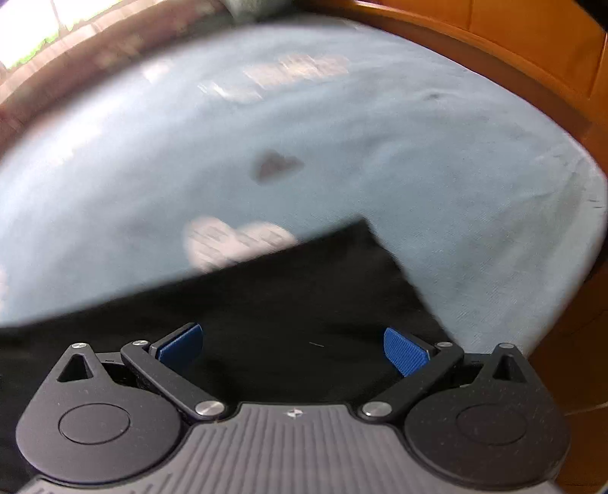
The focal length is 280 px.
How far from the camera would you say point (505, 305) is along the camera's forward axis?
0.15 m

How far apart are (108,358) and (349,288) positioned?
13.9cm

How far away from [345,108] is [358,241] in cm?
18.9

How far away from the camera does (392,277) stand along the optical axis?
0.17 meters

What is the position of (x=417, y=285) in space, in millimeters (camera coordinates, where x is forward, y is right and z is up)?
(170, 78, -18)

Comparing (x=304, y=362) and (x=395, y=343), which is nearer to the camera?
(x=395, y=343)

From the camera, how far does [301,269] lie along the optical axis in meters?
0.18

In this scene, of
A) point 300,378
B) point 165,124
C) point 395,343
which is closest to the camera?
point 395,343

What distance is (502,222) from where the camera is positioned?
0.19 meters

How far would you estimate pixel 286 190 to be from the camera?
0.22 m

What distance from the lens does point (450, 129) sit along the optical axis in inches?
9.89

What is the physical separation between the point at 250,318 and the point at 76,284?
0.569 feet

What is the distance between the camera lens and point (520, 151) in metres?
0.23

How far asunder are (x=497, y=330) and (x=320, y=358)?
118mm

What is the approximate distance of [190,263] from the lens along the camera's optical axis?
0.20m

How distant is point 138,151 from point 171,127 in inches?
2.07

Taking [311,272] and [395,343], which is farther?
[311,272]

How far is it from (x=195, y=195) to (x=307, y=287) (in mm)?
132

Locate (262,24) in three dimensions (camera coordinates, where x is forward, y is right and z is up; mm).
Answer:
(594, -94, 657)

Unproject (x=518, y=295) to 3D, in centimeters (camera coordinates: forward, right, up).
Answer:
(15.5, 16.0, -2.8)

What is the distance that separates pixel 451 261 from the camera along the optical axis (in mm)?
176

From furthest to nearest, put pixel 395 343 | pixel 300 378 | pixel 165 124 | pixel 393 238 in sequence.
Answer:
pixel 165 124, pixel 393 238, pixel 300 378, pixel 395 343

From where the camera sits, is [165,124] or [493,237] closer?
[493,237]
